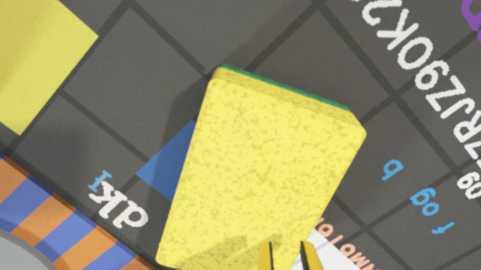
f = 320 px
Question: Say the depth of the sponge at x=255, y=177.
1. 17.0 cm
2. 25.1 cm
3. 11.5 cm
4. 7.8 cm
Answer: 3.

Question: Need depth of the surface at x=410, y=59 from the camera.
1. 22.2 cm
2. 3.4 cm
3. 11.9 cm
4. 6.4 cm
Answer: 3.

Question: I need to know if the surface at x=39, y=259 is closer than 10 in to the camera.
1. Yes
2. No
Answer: 1.

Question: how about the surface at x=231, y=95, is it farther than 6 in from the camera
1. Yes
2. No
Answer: 2.

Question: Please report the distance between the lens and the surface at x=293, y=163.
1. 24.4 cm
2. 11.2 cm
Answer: 2.

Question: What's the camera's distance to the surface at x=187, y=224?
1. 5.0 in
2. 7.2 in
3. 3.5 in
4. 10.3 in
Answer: 1.

